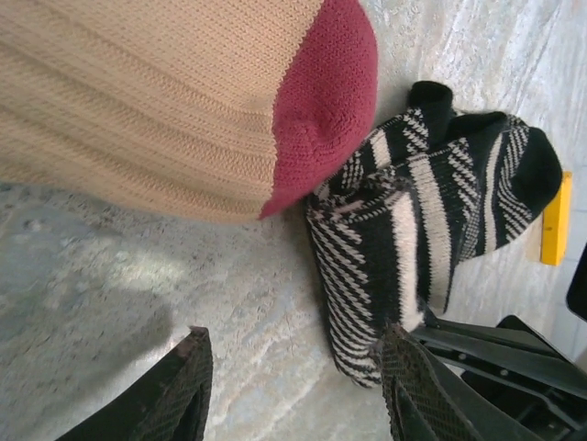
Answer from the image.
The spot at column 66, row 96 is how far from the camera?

The spot at column 66, row 96 sits about 6.8 centimeters away.

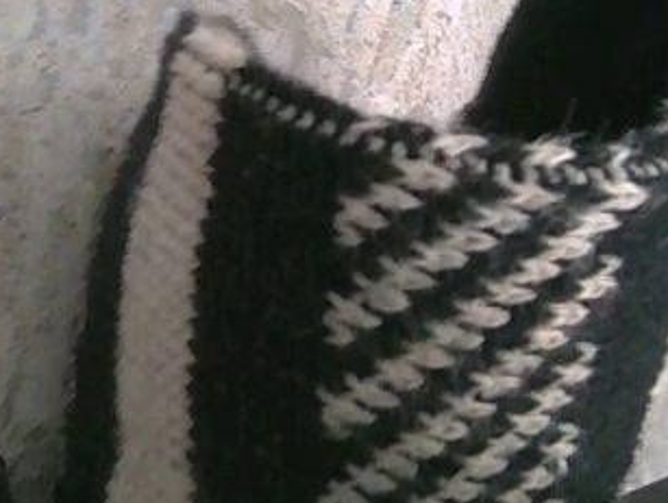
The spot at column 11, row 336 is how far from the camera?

The spot at column 11, row 336 sits about 10.0 centimeters away.

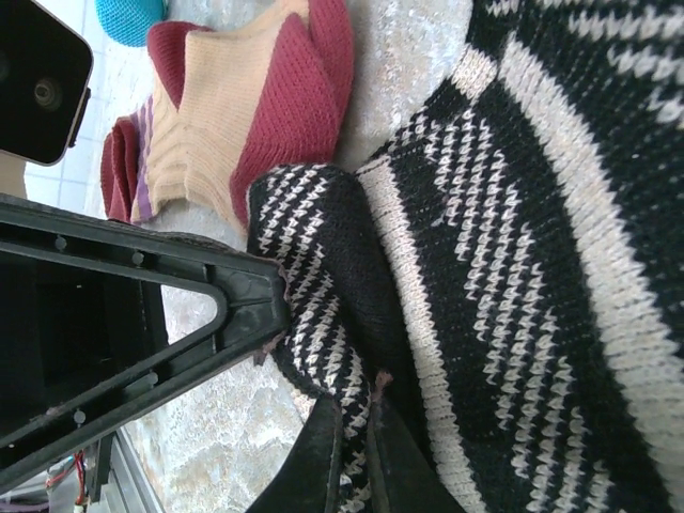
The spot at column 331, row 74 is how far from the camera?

The spot at column 331, row 74 sits about 11.8 centimeters away.

